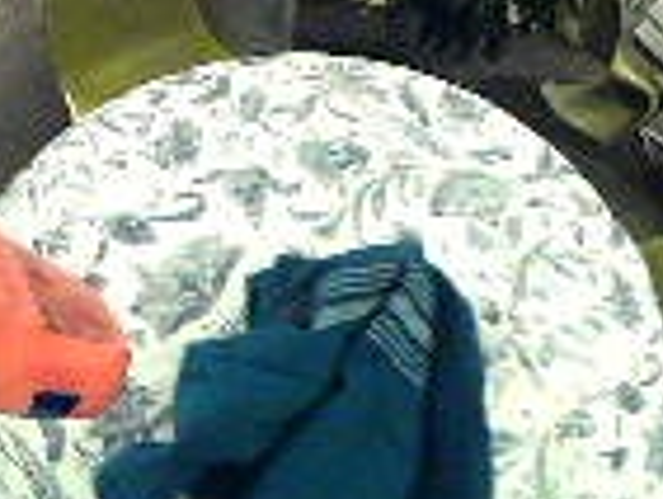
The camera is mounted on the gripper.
How far from the camera would you say pixel <213, 355> is? Tell me briefly. Pixel <213, 355> appears at a camera distance of 240 mm.
Tell me how far into the scene pixel <392, 360> sits, measured from the camera. Tell me briefly. The range from the camera to pixel <392, 360> is 274 mm.
Camera-to-pixel <397, 25> range? Tell me briefly. The scene depth at pixel <397, 25> is 1592 mm.
Compute the depth of pixel <486, 463> in camera coordinates. Answer in a sentence. Relative to the camera, pixel <486, 463> sits at a depth of 227 mm.
Distance between pixel <148, 101> and pixel <397, 25> please
Tell me briefly. The straight-line distance between pixel <148, 101> and pixel <397, 25> is 1578 mm.
Give me the range from the camera to pixel <514, 209>. Tell me briefly. The camera is separated from pixel <514, 209> by 422 mm.
Camera-to-pixel <148, 101> range? Tell me briefly. From the lens, pixel <148, 101> is about 431 mm away.
